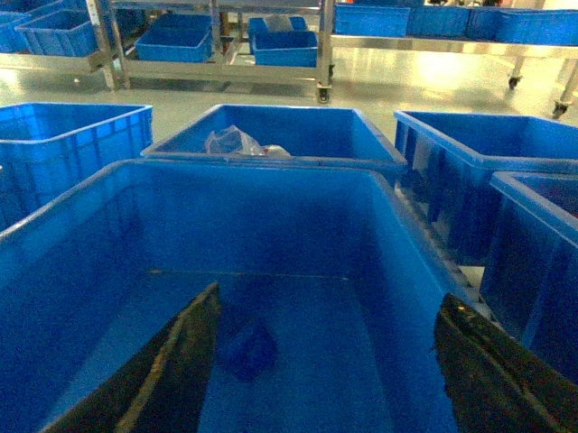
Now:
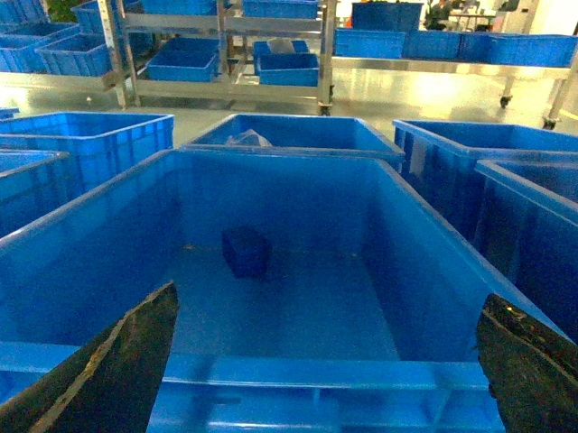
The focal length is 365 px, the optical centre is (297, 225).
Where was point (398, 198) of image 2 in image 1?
[395, 233]
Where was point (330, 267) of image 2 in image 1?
[317, 297]
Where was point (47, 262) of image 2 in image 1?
out of view
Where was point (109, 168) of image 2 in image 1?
[70, 174]
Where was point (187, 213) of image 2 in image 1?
[151, 232]
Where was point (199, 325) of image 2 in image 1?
hidden
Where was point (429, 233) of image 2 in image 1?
[433, 301]
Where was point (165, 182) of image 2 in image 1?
[119, 202]
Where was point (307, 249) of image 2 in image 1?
[291, 273]
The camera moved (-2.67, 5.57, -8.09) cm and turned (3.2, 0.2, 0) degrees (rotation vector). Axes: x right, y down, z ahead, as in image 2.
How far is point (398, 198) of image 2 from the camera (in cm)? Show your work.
In image 1: (395, 233)
Lens distortion: small
With the camera's turn undone = (395, 233) rotated by (-3.2, -0.2, 0) degrees = (394, 253)
Disparity in y = 253 − 198 = 55 px
Pixels from centre = 253 − 225 = 28 px
Depth = (focal length × move down − pixels from centre × move ahead) ÷ disparity = (365 × 5.57 − 28 × (-8.09)) ÷ 55 = (2033.05 − (-226.52)) ÷ 55 = 2259.57 ÷ 55 = 41.1 cm
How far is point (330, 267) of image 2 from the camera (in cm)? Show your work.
In image 1: (317, 297)
Lens distortion: small
With the camera's turn undone = (317, 297) rotated by (-3.2, -0.2, 0) degrees = (316, 318)
Disparity in y = 318 − 267 = 51 px
Pixels from centre = 318 − 225 = 93 px
Depth = (focal length × move down − pixels from centre × move ahead) ÷ disparity = (365 × 5.57 − 93 × (-8.09)) ÷ 51 = (2033.05 − (-752.37)) ÷ 51 = 2785.42 ÷ 51 = 54.6 cm
